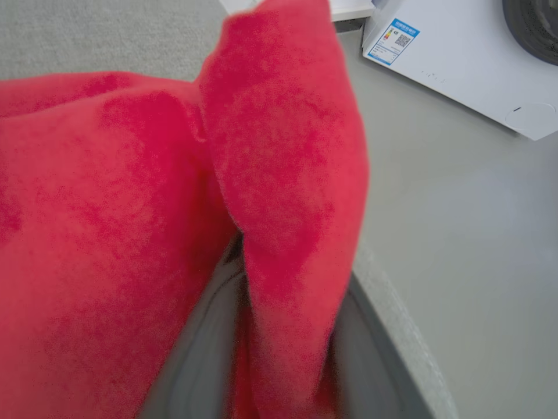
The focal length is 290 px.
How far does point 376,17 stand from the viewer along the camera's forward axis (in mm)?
687

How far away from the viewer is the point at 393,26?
641mm

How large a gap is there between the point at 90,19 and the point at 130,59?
0.03m

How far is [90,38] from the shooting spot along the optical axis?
142 mm

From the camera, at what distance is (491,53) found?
0.58m

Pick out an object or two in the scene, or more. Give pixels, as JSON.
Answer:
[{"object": "garment", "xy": [81, 233]}]

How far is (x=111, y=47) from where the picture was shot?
0.476ft

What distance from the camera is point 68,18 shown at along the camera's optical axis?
0.465 feet

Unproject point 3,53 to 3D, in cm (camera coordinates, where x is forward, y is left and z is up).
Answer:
(12.2, 12.6, 7.1)

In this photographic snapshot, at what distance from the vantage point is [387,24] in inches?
25.15

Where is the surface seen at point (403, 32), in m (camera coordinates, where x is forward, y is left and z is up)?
(0.641, -0.287, 0.407)

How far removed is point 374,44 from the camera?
63.8cm
